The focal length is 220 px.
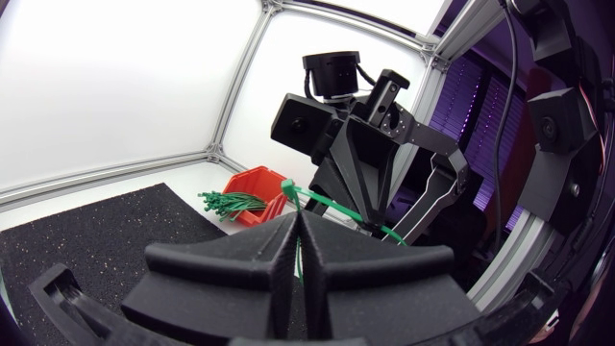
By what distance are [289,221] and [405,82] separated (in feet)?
0.449

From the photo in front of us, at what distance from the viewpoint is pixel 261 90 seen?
0.876 meters

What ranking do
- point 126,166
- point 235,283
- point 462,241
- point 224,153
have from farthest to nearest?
point 462,241 → point 224,153 → point 126,166 → point 235,283

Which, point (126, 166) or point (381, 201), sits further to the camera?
point (126, 166)

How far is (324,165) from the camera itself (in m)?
0.170

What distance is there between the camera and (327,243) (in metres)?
0.058

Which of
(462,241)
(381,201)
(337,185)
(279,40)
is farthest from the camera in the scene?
(462,241)

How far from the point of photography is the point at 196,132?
83.5cm

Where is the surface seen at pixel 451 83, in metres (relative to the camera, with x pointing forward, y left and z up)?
(2.090, -1.878, 0.906)

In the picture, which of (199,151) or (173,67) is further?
(199,151)

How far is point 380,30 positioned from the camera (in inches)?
26.35

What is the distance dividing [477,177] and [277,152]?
4.805 feet

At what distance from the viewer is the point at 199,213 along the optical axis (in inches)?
21.71

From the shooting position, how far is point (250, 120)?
2.982 feet

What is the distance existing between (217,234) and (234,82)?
2.111 ft

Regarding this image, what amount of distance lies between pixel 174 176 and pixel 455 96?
2871mm

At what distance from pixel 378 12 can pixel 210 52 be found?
615 millimetres

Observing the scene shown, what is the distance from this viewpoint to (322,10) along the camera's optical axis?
726 millimetres

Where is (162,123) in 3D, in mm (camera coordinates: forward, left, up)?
(647, 471, 115)

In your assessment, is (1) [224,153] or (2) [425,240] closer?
(1) [224,153]

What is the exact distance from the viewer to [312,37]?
0.783m

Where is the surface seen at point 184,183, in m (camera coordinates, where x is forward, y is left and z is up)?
(0.678, 0.396, -0.091)

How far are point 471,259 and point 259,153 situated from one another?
159.3cm
